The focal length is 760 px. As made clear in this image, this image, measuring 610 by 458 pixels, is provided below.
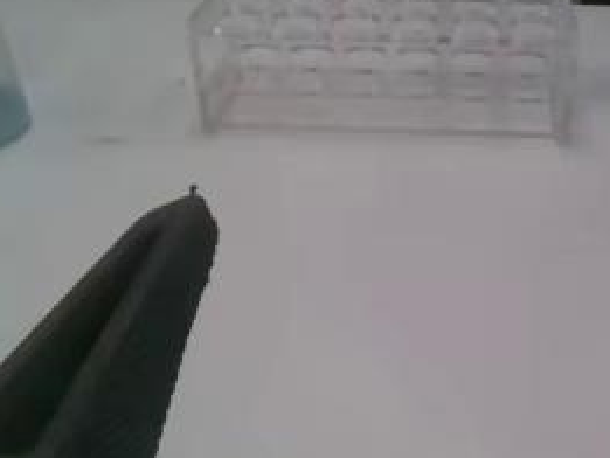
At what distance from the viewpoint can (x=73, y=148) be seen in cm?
51.0

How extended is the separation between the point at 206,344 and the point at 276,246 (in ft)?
0.245

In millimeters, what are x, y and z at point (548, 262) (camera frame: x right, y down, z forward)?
(126, 17, 378)

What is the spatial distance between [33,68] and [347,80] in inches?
10.14

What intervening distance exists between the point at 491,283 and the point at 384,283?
2.11 inches

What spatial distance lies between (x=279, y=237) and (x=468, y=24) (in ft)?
0.594

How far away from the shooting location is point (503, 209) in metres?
0.417

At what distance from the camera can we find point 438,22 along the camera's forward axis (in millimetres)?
486

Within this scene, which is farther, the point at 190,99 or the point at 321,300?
the point at 190,99

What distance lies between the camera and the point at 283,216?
43.1cm

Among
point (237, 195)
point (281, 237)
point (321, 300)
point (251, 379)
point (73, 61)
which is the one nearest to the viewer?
point (251, 379)

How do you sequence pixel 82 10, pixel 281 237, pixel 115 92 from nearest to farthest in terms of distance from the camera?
pixel 281 237, pixel 115 92, pixel 82 10

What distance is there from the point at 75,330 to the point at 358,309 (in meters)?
0.272

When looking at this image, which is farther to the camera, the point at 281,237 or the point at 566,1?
the point at 566,1

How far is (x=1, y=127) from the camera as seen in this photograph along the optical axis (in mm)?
515

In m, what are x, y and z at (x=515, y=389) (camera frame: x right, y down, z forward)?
(0.090, 0.069, 0.314)

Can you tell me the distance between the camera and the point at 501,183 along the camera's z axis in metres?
0.438

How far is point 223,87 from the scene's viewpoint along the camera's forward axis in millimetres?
512

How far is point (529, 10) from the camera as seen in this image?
493mm

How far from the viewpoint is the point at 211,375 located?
34.1 cm

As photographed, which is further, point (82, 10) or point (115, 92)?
point (82, 10)

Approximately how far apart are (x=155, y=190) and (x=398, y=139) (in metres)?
0.151

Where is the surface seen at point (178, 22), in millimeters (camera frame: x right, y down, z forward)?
(-101, -172, 670)
